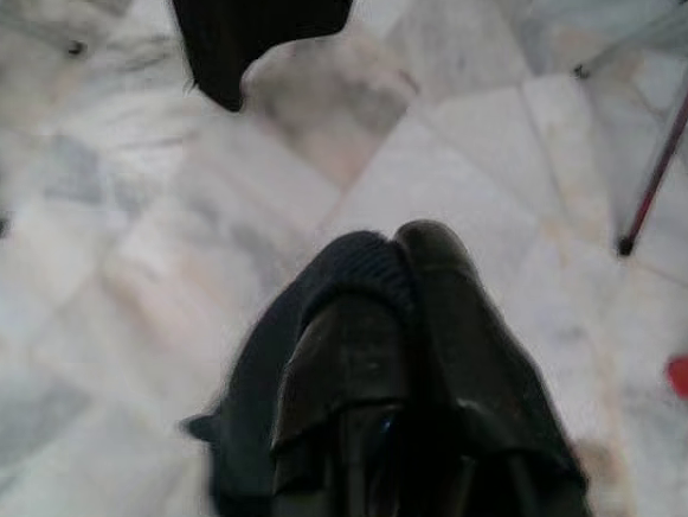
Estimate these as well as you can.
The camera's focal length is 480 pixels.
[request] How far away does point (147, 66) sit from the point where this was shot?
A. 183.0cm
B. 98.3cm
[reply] B.
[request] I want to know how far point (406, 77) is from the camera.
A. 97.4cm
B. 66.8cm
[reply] A.
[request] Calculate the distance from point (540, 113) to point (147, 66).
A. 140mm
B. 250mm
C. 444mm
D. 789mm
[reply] D.
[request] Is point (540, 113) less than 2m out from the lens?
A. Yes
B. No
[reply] A.
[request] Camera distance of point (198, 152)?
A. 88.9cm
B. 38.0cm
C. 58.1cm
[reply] A.
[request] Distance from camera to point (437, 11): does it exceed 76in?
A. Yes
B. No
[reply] B.
